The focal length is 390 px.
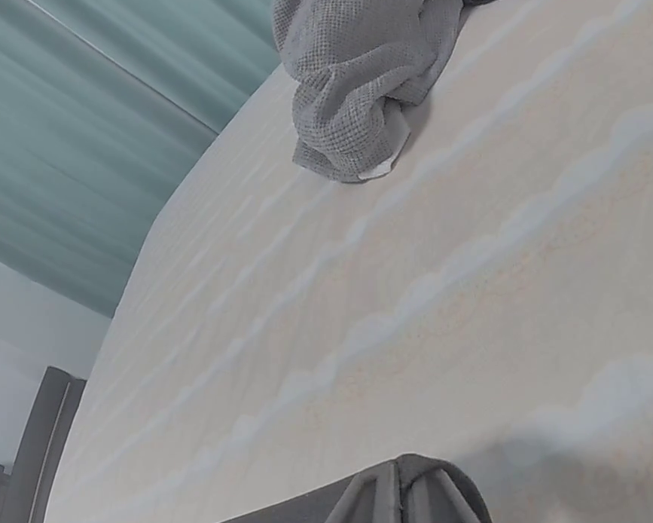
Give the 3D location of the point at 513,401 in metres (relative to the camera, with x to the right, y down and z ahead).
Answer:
(0.057, 0.044, 0.107)

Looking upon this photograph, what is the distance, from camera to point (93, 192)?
5.876 ft

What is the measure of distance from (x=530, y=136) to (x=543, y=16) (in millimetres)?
110

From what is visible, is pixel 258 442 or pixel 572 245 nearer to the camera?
pixel 572 245

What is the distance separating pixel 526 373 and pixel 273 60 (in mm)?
1506

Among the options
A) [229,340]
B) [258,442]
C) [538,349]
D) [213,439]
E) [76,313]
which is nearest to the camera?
[538,349]

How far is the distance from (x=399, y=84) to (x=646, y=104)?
0.16 m

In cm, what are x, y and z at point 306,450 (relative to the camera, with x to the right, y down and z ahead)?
(-1.1, 8.7, 17.2)

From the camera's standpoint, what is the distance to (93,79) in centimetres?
139.8

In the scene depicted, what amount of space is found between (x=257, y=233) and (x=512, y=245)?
0.28 m

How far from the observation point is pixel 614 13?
14.6 cm

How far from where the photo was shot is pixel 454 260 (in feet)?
0.51

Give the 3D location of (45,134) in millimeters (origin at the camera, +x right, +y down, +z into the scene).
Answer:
(-1281, -561, 1550)

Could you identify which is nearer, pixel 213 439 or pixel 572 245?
pixel 572 245

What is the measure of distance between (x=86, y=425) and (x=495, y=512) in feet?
2.83

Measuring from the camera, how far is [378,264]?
19.8cm

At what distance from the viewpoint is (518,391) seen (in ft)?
0.35

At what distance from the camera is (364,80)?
8.90 inches

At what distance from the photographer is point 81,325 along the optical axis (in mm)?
2318

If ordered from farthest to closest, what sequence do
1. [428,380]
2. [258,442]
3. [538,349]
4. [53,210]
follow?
[53,210] > [258,442] > [428,380] > [538,349]

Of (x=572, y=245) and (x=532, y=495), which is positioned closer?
(x=532, y=495)

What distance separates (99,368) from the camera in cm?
86.0

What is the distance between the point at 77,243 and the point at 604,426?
2425mm
